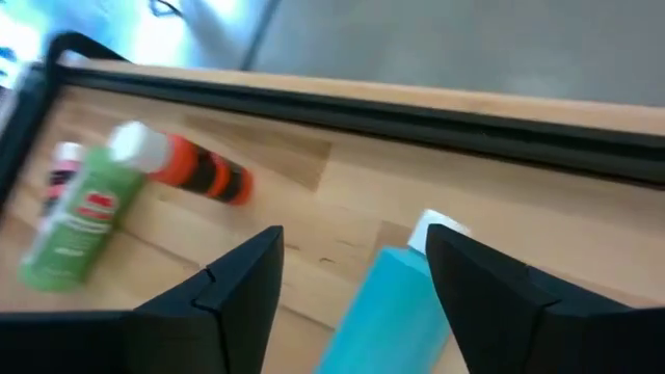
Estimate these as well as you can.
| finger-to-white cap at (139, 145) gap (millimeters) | 150 |
